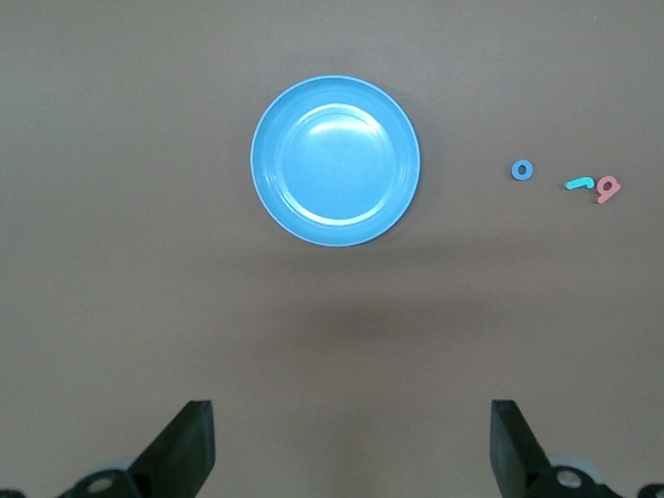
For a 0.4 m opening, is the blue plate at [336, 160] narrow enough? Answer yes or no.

Yes

